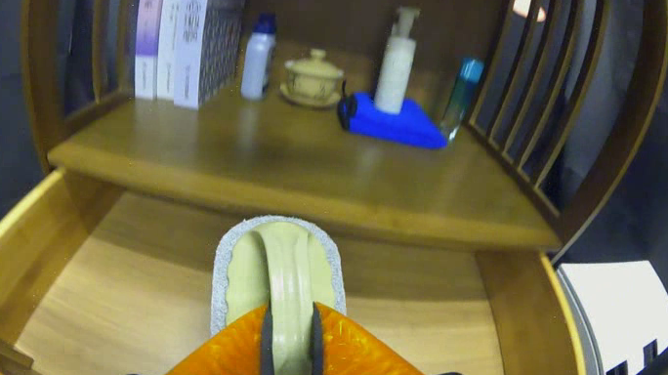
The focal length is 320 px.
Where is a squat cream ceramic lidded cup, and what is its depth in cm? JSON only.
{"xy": [313, 77], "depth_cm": 39.9}
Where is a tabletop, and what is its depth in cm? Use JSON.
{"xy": [284, 168], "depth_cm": 29.1}
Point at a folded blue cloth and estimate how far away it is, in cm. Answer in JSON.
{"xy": [402, 125], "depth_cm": 39.2}
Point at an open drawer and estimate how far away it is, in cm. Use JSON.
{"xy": [88, 275], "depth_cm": 26.2}
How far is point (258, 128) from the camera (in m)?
0.358
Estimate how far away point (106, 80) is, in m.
0.317
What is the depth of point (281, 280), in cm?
13.9
